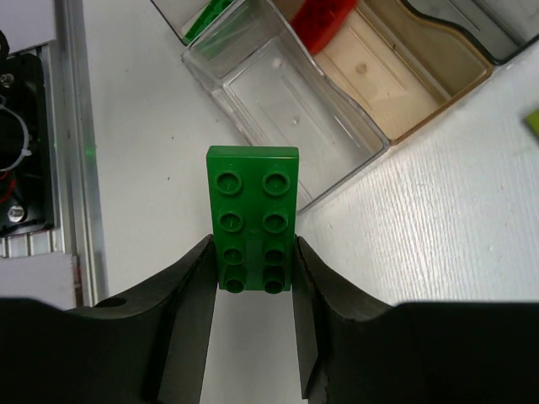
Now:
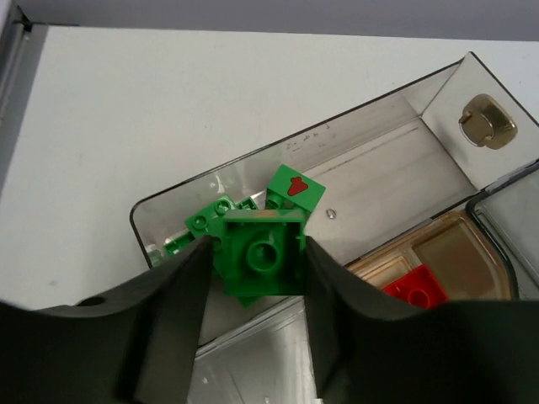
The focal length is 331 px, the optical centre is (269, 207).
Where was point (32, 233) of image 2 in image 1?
[107, 48]
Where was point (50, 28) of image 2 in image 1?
out of view
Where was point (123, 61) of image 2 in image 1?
out of view
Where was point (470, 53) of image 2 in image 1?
out of view
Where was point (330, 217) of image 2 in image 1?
out of view
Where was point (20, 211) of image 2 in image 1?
[98, 38]
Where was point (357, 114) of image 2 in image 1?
out of view
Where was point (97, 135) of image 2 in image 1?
out of view
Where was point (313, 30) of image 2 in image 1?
out of view
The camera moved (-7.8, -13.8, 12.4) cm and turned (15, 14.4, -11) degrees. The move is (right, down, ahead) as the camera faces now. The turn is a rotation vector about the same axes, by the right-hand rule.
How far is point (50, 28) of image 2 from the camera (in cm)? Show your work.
Same point in image 1: out of view, so can't triangulate
Depth by eye ≈ 27.9 cm
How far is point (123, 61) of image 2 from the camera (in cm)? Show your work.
Same point in image 1: out of view, so can't triangulate
Depth by eye ≈ 27.0 cm
